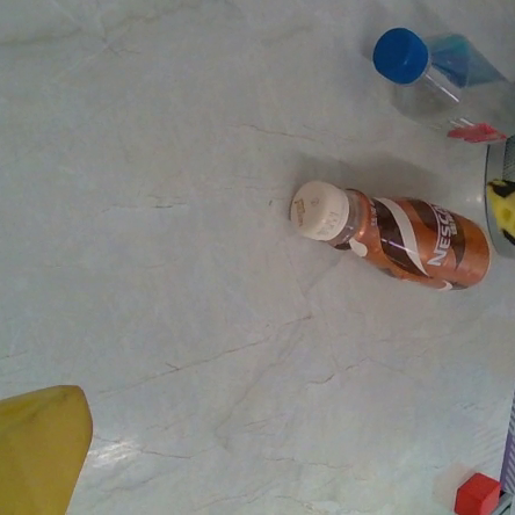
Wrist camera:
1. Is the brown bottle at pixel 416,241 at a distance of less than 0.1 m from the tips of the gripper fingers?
Nope.
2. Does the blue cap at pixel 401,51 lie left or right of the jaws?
Right.
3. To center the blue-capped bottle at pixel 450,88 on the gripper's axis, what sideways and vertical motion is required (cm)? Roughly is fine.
Right: 9 cm; up: 3 cm.
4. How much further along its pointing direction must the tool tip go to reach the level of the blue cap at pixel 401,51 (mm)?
229 mm.
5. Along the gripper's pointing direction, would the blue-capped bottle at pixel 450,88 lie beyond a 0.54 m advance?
Nope.
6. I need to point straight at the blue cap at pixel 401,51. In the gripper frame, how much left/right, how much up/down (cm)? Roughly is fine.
Right: 5 cm; up: 5 cm.
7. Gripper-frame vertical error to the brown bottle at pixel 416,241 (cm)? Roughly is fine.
Down: 5 cm.
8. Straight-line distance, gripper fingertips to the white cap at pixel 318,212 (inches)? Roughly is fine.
6 in.
